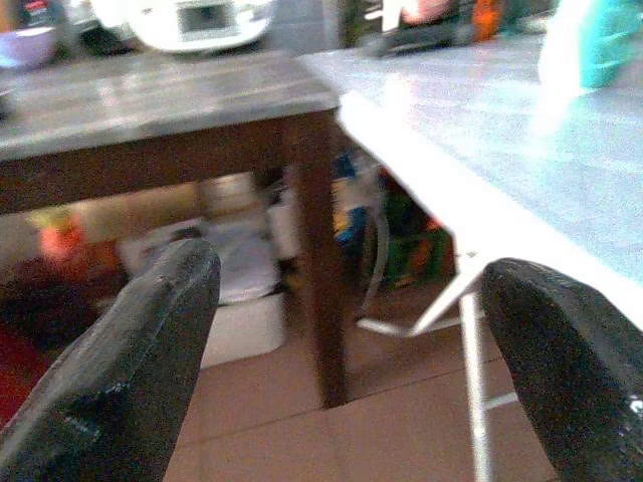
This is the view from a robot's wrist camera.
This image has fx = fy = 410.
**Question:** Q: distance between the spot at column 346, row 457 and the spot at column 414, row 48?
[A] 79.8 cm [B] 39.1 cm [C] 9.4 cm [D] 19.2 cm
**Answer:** A

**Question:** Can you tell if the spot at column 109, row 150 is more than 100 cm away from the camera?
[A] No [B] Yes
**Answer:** A

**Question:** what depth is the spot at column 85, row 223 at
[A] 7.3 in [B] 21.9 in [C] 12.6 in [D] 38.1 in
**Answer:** D

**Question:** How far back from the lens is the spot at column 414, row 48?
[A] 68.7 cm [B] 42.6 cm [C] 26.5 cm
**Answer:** A

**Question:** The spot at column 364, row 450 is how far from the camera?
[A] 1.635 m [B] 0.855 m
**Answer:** B

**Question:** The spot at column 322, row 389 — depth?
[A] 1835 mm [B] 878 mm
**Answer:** B

